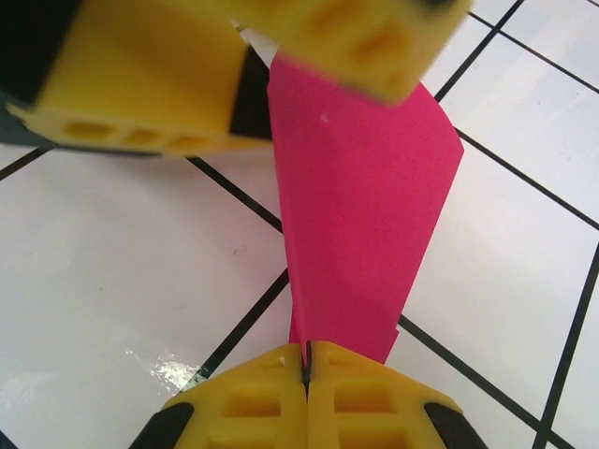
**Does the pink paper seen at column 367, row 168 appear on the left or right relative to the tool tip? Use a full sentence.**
Aligning the TCP with the pink paper requires a shift to the right.

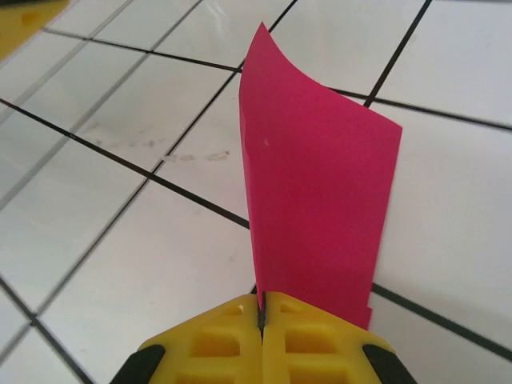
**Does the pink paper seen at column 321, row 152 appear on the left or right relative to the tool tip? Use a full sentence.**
Aligning the TCP with the pink paper requires a shift to the right.

